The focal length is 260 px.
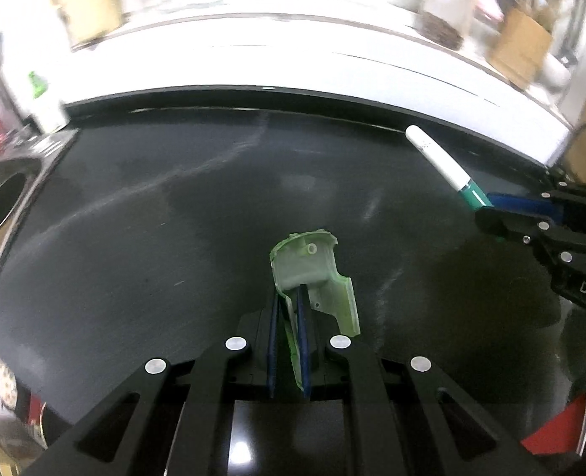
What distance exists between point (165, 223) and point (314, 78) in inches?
12.21

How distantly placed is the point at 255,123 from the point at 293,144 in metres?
0.076

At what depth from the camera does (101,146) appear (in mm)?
344

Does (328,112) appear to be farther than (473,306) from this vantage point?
Yes

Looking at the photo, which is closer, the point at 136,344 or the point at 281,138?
the point at 136,344

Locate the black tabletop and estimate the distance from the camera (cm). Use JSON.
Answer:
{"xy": [157, 229], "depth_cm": 27.3}

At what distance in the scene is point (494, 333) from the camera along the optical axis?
0.235 metres

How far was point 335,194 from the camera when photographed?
1.037ft

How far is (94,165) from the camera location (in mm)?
320

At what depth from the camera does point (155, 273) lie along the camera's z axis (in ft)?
0.809

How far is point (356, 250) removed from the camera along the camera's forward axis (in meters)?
0.280

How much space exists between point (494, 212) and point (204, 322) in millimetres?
249

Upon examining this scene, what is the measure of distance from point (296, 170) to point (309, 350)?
28.2 cm

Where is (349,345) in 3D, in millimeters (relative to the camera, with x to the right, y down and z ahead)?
(18, 35, 77)

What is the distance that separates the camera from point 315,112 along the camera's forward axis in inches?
15.51

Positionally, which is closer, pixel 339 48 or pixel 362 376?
pixel 362 376

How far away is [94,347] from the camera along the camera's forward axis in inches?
7.71

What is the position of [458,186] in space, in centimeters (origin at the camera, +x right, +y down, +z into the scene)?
(10.9, -3.2, 14.3)
